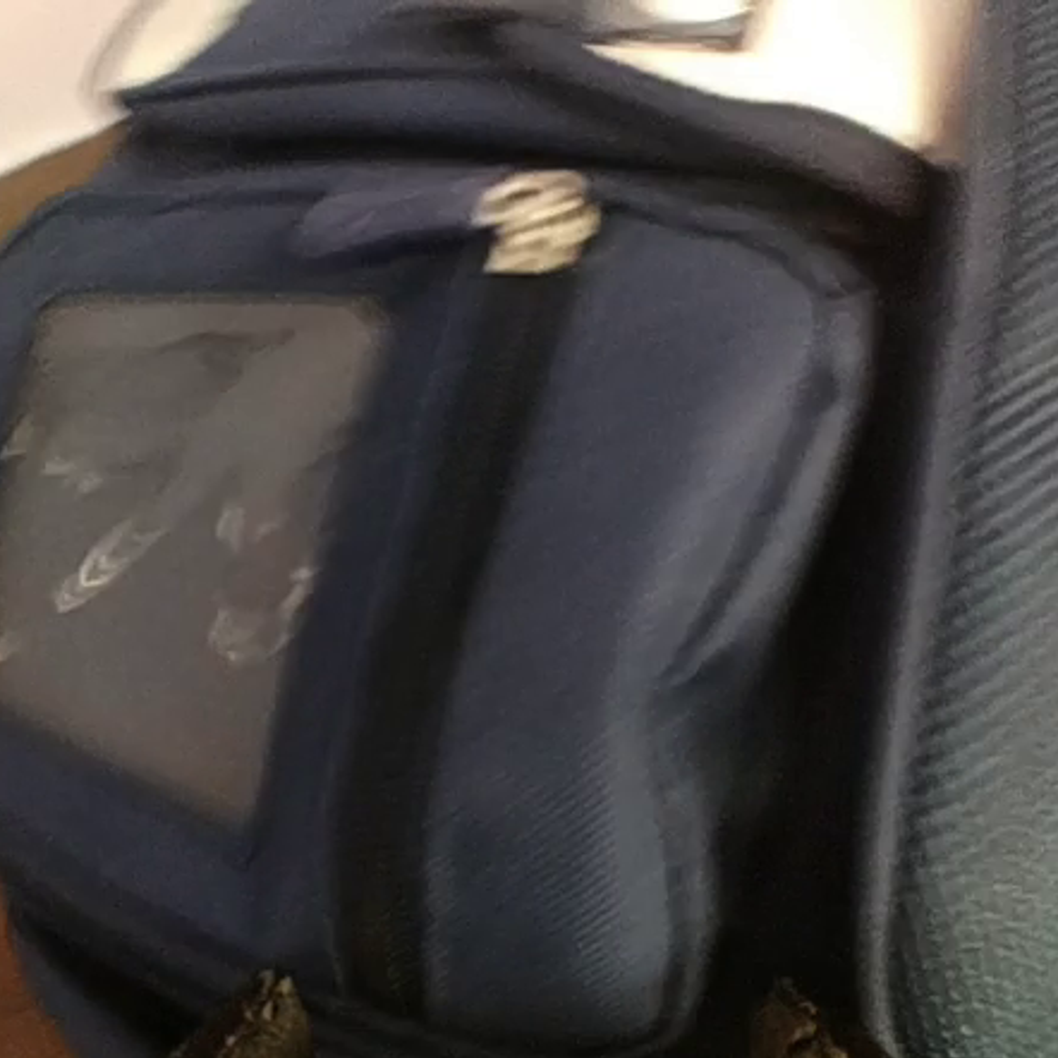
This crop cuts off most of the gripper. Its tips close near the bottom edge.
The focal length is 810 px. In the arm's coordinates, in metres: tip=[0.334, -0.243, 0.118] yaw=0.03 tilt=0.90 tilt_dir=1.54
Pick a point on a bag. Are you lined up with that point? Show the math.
Bag: pixel (757, 465)
Going straight down, the gripper lands at: (533, 1016)
Error right in the image ≈ 0.018 m
Error up in the image ≈ 0.050 m
Image right, in the arm's axes = (cos(yaw), sin(yaw)) = (cos(0.03), sin(0.03)) = (1.000, 0.030)
Image up, in the arm's axes = (-sin(yaw), cos(yaw)) = (-0.030, 1.000)
Move = error right × image right + error up × image up = 0.018 × (1.000, 0.030) + 0.050 × (-0.030, 1.000) = (0.016, 0.051) m
Target = tip + move = (0.334, -0.243) + (0.016, 0.051) = (0.350, -0.192) m
Distance to move = √(0.016² + 0.051²) = 0.053 m
Lined up (within 0.02 m)? 0.053 ≥ 0.02, so no
